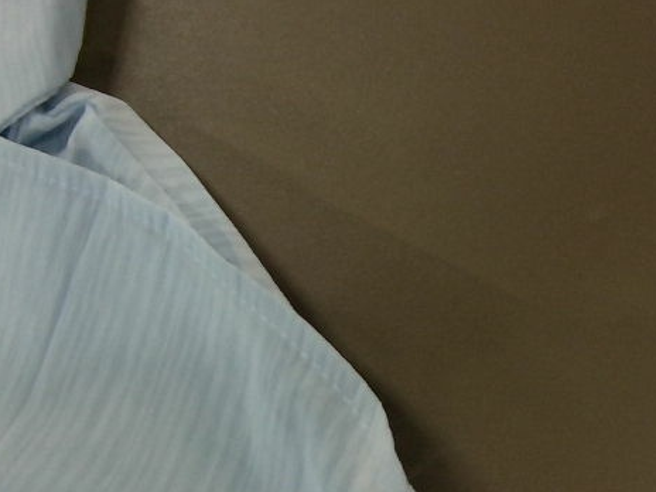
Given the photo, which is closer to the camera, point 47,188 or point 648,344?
point 648,344

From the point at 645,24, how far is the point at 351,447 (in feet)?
0.453

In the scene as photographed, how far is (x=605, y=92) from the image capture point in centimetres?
18.2

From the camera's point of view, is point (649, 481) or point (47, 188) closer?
point (649, 481)

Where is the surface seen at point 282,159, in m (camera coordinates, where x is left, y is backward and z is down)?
(0.014, -0.193, -0.026)

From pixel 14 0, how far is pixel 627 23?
0.178m

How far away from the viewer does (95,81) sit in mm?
204

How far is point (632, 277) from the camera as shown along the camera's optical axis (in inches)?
6.96

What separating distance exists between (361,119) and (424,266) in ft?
0.152

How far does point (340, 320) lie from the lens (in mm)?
186

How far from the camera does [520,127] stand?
18.5 cm

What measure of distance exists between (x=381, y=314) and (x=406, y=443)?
0.036m

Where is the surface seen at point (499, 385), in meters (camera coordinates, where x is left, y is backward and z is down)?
(-0.047, -0.179, 0.038)

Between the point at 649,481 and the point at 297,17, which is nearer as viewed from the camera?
the point at 649,481

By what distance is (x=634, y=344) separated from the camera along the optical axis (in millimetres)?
175

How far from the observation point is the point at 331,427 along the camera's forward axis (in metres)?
0.166

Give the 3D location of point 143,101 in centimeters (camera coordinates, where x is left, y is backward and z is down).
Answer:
(5.7, -20.1, -4.5)

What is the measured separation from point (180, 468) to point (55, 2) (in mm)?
141

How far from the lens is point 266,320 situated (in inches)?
6.96

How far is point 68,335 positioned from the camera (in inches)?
7.56

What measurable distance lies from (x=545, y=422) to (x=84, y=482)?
0.434 ft
